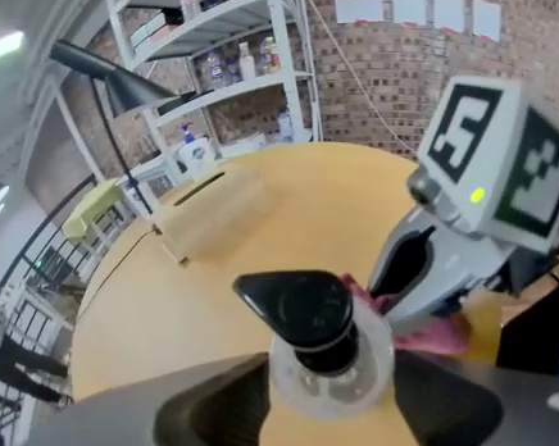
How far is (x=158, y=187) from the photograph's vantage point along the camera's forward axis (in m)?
2.054

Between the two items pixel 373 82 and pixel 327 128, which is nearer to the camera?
pixel 373 82

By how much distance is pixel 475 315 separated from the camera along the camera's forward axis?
0.411ft

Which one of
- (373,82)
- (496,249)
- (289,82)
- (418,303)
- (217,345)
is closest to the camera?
(496,249)

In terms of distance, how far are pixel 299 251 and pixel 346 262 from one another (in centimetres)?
7.4

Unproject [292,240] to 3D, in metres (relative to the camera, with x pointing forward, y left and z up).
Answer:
(0.309, -0.021, -0.027)

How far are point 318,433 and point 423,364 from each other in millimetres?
145

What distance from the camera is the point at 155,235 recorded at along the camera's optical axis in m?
0.482

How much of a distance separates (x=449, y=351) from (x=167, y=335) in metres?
0.345

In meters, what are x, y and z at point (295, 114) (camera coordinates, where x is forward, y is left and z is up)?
(0.913, -0.060, 0.531)

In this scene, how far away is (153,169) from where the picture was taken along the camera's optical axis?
1416mm

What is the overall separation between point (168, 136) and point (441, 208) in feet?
7.527

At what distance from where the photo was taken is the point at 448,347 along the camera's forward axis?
0.345ft

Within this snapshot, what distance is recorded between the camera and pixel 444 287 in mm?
75

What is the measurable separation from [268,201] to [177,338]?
0.306 metres

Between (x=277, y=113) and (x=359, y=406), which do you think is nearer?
(x=359, y=406)

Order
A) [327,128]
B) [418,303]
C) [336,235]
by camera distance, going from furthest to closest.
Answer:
1. [327,128]
2. [336,235]
3. [418,303]

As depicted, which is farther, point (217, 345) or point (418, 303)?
point (217, 345)

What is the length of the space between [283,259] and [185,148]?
477mm

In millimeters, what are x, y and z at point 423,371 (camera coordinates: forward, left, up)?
(45, -52, -55)

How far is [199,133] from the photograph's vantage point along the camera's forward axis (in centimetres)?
175.4

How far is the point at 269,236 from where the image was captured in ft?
1.090

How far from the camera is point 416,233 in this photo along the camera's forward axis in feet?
0.395
